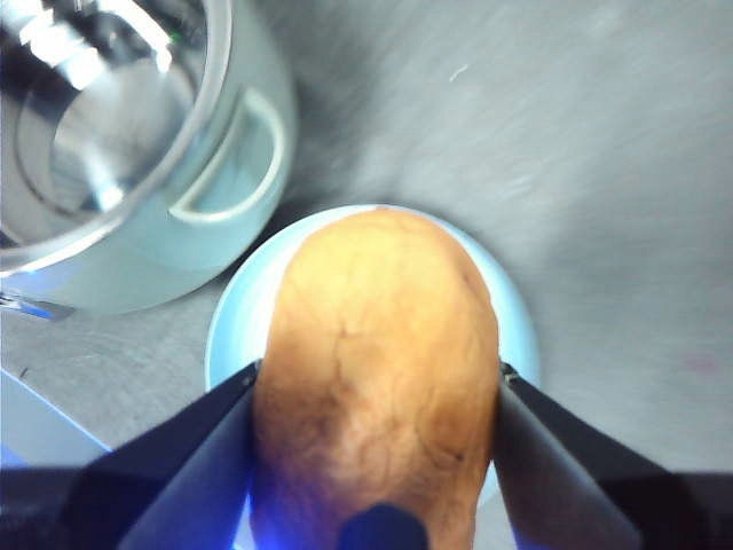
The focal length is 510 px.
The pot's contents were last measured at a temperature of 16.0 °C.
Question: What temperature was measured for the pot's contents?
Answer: The pot's contents were measured at 16.0 °C.

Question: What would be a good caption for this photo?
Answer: A gripper holds a potato-like item over a pale dish beside a pot.

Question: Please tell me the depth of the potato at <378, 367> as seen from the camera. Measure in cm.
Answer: The camera is 9.4 cm from the potato at <378, 367>.

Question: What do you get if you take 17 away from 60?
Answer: Taking 17 away from 60 leaves 43.

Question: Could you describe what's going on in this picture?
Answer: A gripper is holding a large orange-brown, potato-like item close to the camera, above a pale round dish. A shiny metal pot with a light-coloured outside and a side handle stands at the upper left. Everything is over a grey surface that looks blurry on the right.

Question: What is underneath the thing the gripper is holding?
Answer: A pale, round dish is underneath it.

